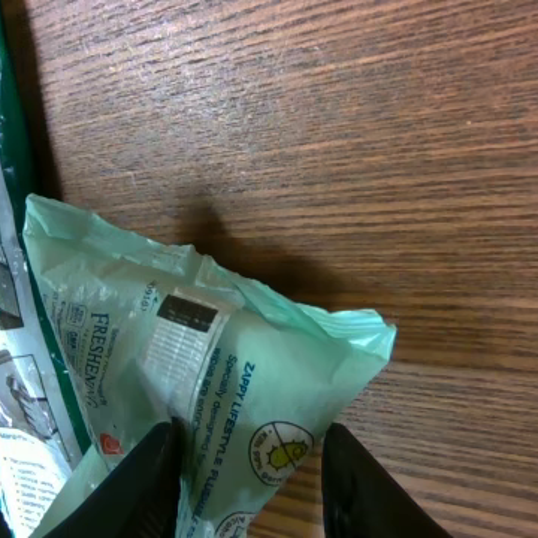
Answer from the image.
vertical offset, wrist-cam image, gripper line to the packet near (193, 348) Up: 0.9 inches.
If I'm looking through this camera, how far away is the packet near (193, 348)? 3.4 inches.
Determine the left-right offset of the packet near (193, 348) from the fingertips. Left: 0.4 inches.
